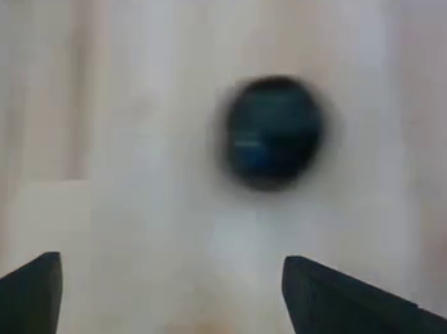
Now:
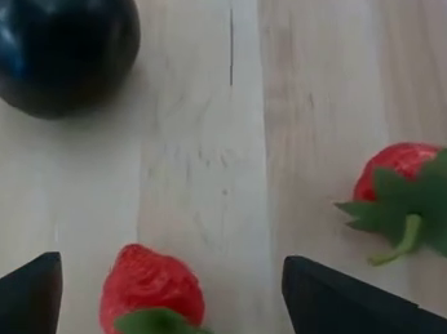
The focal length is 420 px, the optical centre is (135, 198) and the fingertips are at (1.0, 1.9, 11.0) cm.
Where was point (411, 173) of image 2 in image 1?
out of view
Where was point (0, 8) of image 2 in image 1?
[251, 128]
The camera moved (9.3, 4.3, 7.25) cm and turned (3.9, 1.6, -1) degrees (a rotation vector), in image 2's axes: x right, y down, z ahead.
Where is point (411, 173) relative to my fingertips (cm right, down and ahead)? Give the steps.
In image 1: out of view, so can't triangulate
Depth by eye ≈ 12.0 cm
Right of the camera = (x - centre x) * depth / focal length = (411 - 135) * 12.0 / 420 = 7.9 cm
Down from the camera = (y - centre y) * depth / focal length = (173 - 198) * 12.0 / 420 = -0.7 cm
From the fingertips = (right, down, depth) - fingertips = (7.9, -0.7, 12.0) - (1.0, 1.9, 11.0) = (6.9, -2.6, 1.0) cm
Is that point where the fingertips would close? no
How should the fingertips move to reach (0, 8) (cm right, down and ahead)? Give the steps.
In image 1: (251, 128)
Lens distortion: small
Corrected for the turn = (251, 128) rotated by (-3.9, -1.6, 1) degrees = (238, 159)
Disparity in x = 238 - 0 = 238 px
Pixels from centre = 238 - 135 = 103 px
Depth = (focal length * move right - pixels from centre * move ahead) / disparity = (420 * 9.3 - 103 * 7.25) / 238 = (3906 - 746.75) / 238 = 3159.25 / 238 = 13.3 cm
Right of the camera = (x - centre x) * depth / focal length = (0 - 135) * 13.3 / 420 = -4.3 cm
Down from the camera = (y - centre y) * depth / focal length = (8 - 198) * 13.3 / 420 = -6.0 cm
From the fingertips = (right, down, depth) - fingertips = (-4.3, -6.0, 13.3) - (1.0, 1.9, 11.0) = (-5.3, -7.9, 2.3) cm
Is that point where the fingertips would close? no
